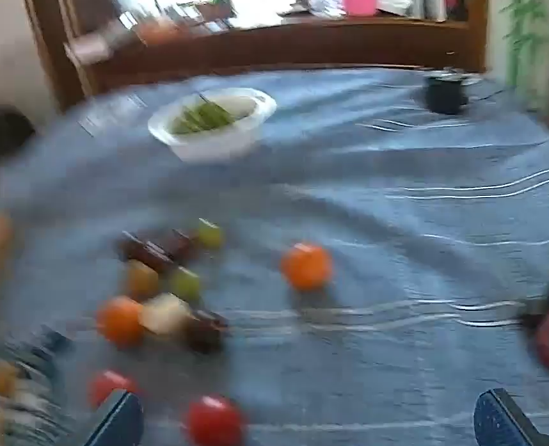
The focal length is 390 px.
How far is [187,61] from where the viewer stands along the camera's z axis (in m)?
0.97

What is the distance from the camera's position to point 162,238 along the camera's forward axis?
0.35 meters

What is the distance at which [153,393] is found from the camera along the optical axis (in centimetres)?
22.7

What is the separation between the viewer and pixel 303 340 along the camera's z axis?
0.25 meters

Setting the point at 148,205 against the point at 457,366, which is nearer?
the point at 457,366

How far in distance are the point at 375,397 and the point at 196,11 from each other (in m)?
1.11

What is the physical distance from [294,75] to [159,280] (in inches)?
19.24

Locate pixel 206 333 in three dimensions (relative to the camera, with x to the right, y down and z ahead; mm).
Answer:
(-44, 70, 246)

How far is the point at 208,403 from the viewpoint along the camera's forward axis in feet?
0.63

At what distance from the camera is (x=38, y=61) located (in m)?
1.44

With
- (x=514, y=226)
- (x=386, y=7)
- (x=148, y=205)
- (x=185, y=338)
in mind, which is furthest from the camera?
(x=386, y=7)

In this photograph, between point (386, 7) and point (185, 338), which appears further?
point (386, 7)

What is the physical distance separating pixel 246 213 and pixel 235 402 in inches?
7.42

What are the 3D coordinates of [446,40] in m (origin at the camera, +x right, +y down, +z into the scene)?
(0.356, -0.407, 0.729)

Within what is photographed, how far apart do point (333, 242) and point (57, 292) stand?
9.84 inches

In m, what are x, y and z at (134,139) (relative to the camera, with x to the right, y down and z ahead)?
(-0.195, -0.121, 0.519)

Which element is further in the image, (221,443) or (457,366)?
(457,366)

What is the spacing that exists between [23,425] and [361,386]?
23.7 cm

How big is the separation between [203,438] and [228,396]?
41 millimetres

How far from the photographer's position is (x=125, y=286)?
310mm

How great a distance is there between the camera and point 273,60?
35.04 inches

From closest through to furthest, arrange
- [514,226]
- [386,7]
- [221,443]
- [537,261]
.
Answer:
[221,443] → [537,261] → [514,226] → [386,7]

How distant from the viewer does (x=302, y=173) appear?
0.41m
